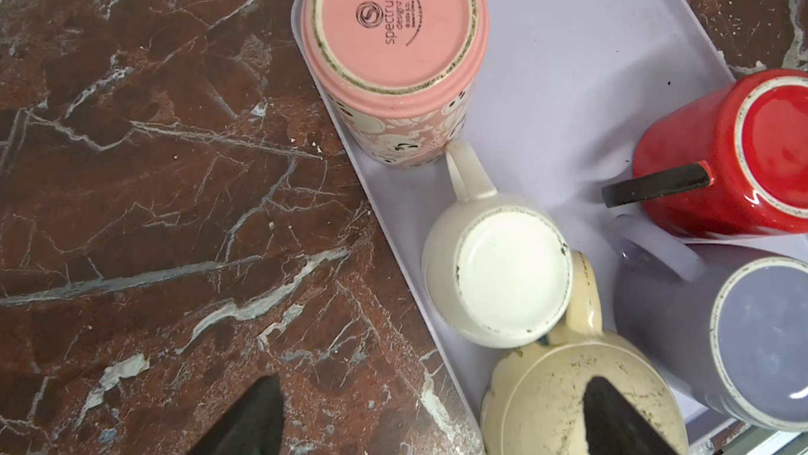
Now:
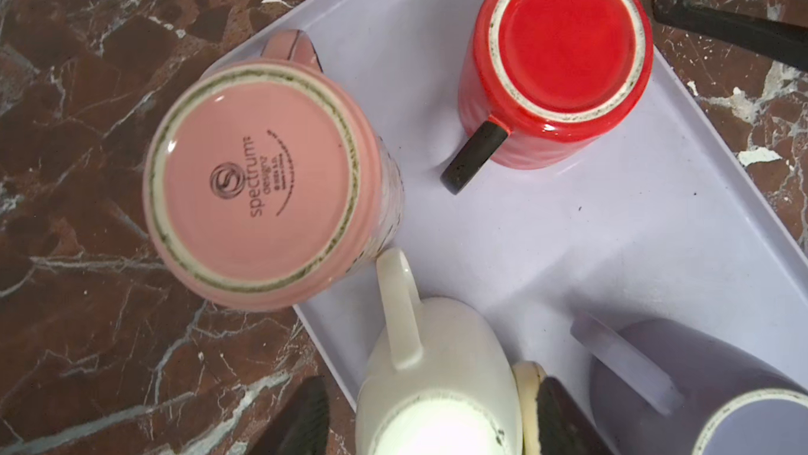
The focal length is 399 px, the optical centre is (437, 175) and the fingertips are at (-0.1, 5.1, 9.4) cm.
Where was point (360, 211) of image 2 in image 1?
[475, 46]
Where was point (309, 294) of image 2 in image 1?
[427, 108]
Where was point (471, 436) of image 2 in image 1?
[541, 245]
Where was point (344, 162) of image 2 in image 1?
[466, 9]
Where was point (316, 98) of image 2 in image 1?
out of view
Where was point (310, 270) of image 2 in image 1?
[433, 83]
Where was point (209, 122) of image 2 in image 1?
out of view
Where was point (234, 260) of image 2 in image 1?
[372, 71]
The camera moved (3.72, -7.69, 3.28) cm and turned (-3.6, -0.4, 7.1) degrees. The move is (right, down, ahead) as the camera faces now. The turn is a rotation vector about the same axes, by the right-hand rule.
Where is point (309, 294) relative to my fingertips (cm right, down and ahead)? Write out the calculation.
Match in image 1: (427, 108)
Lens distortion: small
Without the rotation = (427, 108) rotated by (3.6, 0.4, -7.1) degrees = (420, 84)
Parallax in y = 84 - 294 = -210 px
Pixels from centre = 84 - 175 = -91 px
Depth = (focal length * move down - pixels from centre * move ahead) / parallax = (399 * (-7.69) - (-91) * 3.28) / (-210) = (-3068.31 - (-298.48)) / (-210) = -2769.83 / (-210) = 13.2 cm
Right of the camera: about -4.2 cm
Down from the camera: about 3.7 cm
From the fingertips = (right, down, depth) - fingertips = (-4.2, 3.7, 13.2) - (-0.1, 5.1, 9.4) = (-4.1, -1.4, 3.8) cm
If I closed now, would that point be between the fingertips? no
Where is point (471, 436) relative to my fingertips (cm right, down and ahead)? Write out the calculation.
Match in image 1: (541, 245)
Lens distortion: small
Without the rotation = (541, 245) rotated by (3.6, 0.4, -7.1) degrees = (549, 206)
Parallax in y = 206 - 436 = -230 px
Pixels from centre = 206 - 175 = 31 px
Depth = (focal length * move down - pixels from centre * move ahead) / parallax = (399 * (-7.69) - 31 * 3.28) / (-230) = (-3068.31 - 101.68) / (-230) = -3169.99 / (-230) = 13.8 cm
Right of the camera: about 1.2 cm
Down from the camera: about 8.5 cm
From the fingertips = (right, down, depth) - fingertips = (1.2, 8.5, 13.8) - (-0.1, 5.1, 9.4) = (1.3, 3.4, 4.4) cm
If I closed now, would that point be between the fingertips? no
